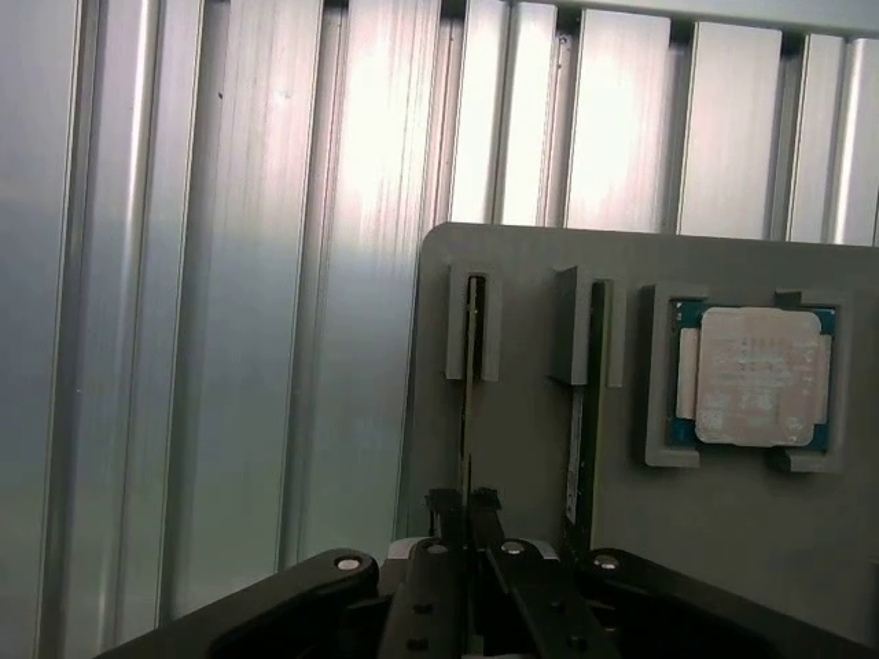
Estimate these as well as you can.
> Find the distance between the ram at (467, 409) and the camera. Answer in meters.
0.154 m
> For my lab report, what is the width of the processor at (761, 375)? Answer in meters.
0.049 m
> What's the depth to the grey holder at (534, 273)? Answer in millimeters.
175 mm
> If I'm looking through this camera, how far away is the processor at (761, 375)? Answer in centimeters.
16.4 cm
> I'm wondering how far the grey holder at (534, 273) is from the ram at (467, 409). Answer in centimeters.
5.1 cm
